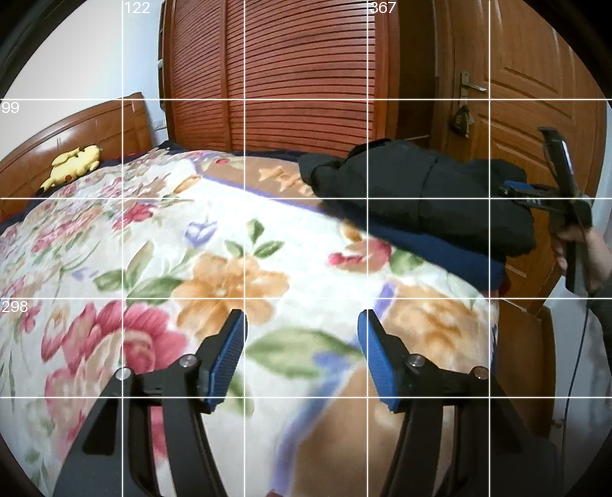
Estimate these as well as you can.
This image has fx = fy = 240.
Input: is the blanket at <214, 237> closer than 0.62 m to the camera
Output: yep
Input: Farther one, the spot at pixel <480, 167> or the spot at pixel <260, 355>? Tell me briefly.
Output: The spot at pixel <480, 167> is farther.
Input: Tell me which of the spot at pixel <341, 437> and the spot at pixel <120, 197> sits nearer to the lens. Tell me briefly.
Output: The spot at pixel <341, 437> is closer.
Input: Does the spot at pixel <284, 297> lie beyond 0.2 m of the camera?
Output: yep
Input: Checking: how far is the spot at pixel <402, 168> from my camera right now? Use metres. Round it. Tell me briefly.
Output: Maybe 0.31 m.
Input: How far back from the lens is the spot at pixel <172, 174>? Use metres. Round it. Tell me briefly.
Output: 0.65 m.
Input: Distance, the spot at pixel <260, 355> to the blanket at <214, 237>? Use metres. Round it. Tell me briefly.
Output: About 0.26 m.
